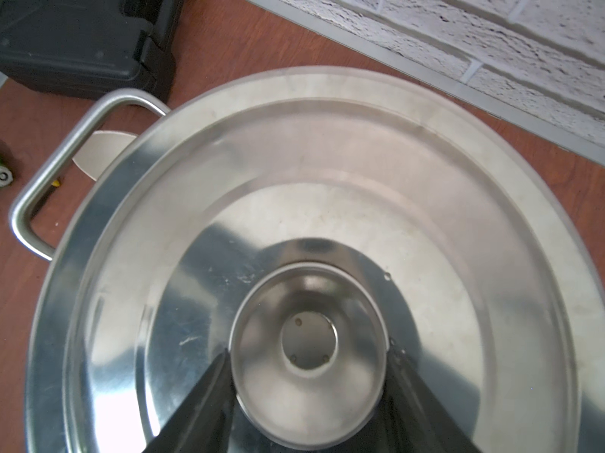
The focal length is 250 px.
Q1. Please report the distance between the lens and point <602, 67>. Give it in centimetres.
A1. 24.2

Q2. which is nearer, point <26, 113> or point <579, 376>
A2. point <579, 376>

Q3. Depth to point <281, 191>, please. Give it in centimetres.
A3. 12.1

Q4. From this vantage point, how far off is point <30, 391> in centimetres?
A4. 11.2

